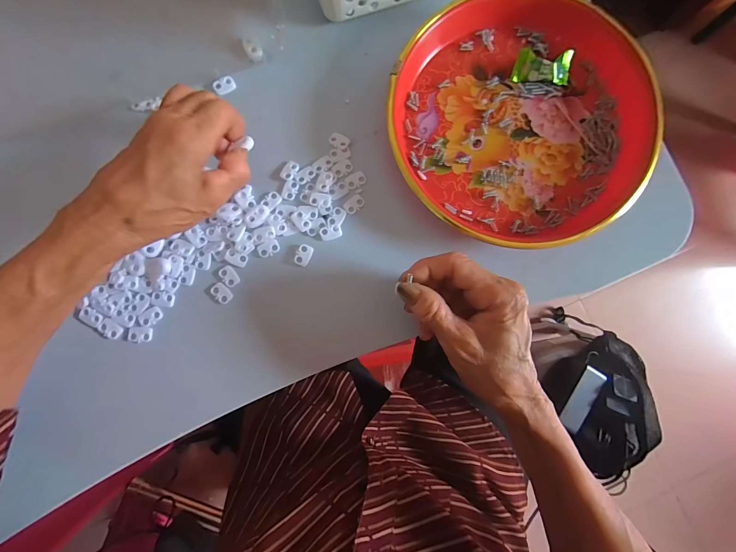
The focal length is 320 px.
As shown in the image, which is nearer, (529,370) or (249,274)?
(529,370)

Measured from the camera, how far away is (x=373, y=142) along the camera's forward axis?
0.289 meters

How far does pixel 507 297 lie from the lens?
0.210 metres

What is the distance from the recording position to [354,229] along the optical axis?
0.283 metres

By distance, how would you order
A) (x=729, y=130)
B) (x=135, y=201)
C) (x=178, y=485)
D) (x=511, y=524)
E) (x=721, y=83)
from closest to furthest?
1. (x=135, y=201)
2. (x=511, y=524)
3. (x=178, y=485)
4. (x=729, y=130)
5. (x=721, y=83)

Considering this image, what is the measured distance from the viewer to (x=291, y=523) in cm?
26.5

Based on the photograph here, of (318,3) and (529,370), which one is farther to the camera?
(318,3)

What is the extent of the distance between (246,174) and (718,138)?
5.255ft

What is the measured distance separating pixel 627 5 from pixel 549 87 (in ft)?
5.199

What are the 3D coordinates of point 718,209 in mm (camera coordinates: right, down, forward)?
(1275, -243, 1176)

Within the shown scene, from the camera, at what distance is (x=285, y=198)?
0.285 metres

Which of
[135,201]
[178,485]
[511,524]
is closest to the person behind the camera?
[135,201]

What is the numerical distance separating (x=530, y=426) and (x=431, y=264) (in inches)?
4.96

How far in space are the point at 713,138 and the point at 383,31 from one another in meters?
1.456

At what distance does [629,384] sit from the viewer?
2.002ft

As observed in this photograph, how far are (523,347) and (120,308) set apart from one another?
1.026 feet

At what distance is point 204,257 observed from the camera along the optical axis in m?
0.276

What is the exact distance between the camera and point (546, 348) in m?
0.716

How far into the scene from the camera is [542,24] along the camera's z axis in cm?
29.5

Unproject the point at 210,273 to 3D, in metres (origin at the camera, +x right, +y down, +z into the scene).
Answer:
(-0.135, -0.003, 0.277)

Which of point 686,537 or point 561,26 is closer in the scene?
point 561,26

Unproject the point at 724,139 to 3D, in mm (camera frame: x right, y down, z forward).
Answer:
(1203, -462, 1091)

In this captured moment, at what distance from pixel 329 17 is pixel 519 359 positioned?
0.329 metres
